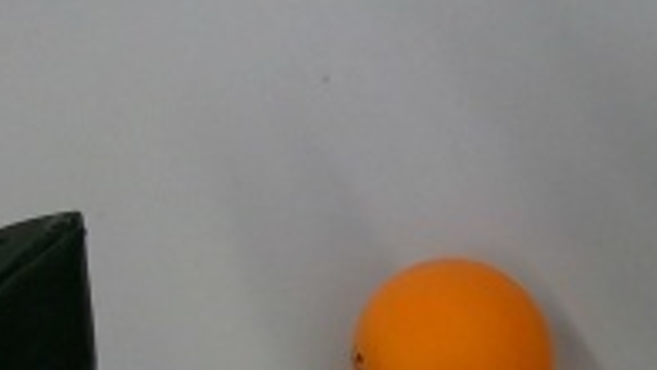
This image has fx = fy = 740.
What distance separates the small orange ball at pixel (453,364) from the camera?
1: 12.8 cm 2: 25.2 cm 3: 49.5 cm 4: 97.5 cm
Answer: 1
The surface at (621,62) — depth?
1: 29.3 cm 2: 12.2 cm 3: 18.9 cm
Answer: 3
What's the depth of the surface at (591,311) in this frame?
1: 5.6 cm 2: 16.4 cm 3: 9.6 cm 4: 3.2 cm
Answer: 2
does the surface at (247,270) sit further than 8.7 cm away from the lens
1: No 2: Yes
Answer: 2
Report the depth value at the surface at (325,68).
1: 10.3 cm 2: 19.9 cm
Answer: 2
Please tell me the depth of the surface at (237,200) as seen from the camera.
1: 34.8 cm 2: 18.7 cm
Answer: 2
